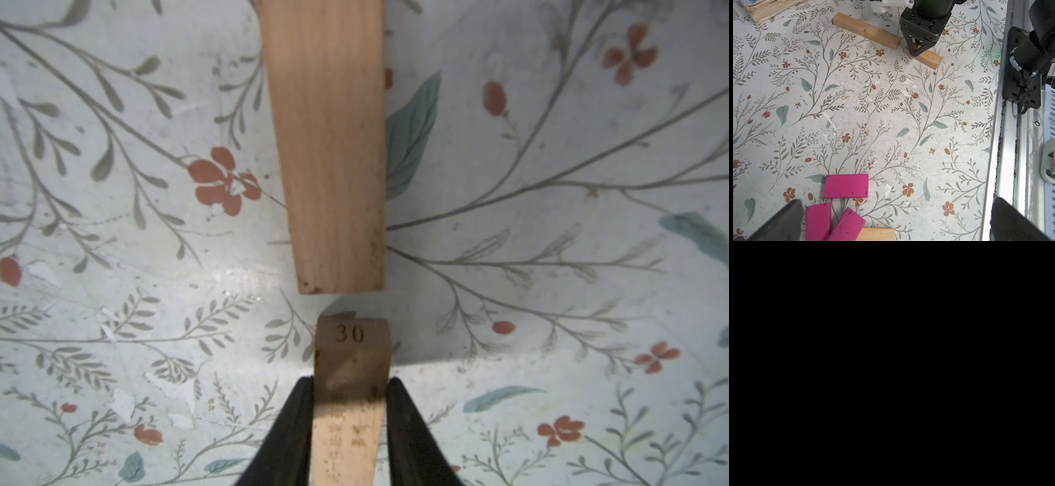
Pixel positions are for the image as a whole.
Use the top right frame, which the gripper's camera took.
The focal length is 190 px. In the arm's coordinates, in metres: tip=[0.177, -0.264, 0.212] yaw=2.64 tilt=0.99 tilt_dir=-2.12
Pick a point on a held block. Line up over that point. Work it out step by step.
Held block: at (930, 60)
Where the gripper would land: (885, 213)
Offset right in the picture ≈ 0.084 m
Offset up in the picture ≈ 0.248 m
Picture right, in the arm's axes = (cos(yaw), sin(yaw)) = (cos(2.64), sin(2.64)) = (-0.877, 0.481)
Picture up, in the arm's axes = (-sin(yaw), cos(yaw)) = (-0.481, -0.877)
Move = offset right * picture right + offset up * picture up = 0.084 * (-0.877, 0.481) + 0.248 * (-0.481, -0.877) = (-0.193, -0.177) m
Target = tip + move = (0.177, -0.264) + (-0.193, -0.177) = (-0.016, -0.441) m
Length of the move = sqrt((-0.193)^2 + (-0.177)^2) = 0.262 m
Already lined up (within 0.02 m)? 0.262 >= 0.02, so no
